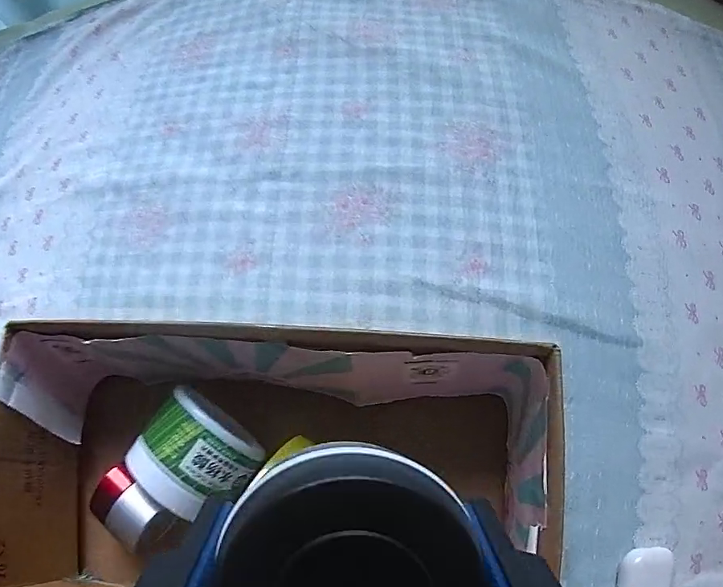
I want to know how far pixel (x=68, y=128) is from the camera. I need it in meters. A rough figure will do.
Its depth is about 0.42 meters.
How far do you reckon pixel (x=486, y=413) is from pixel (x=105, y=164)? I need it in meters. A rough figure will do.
They're about 0.38 meters apart.
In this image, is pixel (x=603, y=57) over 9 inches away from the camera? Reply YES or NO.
YES
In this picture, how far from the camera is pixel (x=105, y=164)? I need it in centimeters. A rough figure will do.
About 39 centimeters.
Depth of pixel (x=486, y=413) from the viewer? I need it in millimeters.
Roughly 288 millimeters from the viewpoint.
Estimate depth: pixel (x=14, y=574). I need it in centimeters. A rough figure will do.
20 centimeters from the camera.
